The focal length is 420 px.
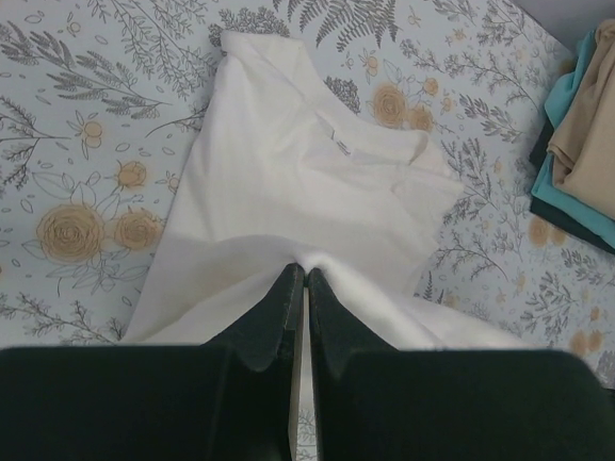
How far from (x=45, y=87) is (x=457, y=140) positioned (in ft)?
1.208

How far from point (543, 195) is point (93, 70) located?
466 millimetres

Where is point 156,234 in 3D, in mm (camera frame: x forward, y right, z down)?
(303, -110, 3)

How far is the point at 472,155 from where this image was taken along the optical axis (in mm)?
447

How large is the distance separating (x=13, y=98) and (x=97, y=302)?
0.142 metres

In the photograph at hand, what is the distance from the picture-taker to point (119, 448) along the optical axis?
29 mm

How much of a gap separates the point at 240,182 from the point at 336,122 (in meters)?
0.104

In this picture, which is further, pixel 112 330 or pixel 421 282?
pixel 421 282

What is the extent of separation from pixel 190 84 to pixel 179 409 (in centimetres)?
31.3

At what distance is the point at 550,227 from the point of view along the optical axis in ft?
1.693

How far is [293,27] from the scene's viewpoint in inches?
13.56

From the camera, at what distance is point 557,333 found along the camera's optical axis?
1.753 feet

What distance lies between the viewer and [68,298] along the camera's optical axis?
27.9 cm

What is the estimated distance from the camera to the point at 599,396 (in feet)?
0.103

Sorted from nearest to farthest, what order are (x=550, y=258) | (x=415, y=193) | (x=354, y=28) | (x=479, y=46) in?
(x=354, y=28), (x=415, y=193), (x=479, y=46), (x=550, y=258)

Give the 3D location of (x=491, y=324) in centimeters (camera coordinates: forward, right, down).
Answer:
(47.4, 21.0, 10.7)

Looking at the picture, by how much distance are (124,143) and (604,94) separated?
1.544 ft

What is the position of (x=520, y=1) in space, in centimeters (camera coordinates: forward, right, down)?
(47.7, 24.7, -26.6)

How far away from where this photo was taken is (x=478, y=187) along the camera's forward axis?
0.453m

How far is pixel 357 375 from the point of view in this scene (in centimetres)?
3.3

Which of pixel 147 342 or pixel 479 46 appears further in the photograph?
pixel 479 46

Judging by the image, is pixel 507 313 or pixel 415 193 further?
pixel 507 313

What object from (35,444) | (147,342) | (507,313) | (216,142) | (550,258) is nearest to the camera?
(35,444)
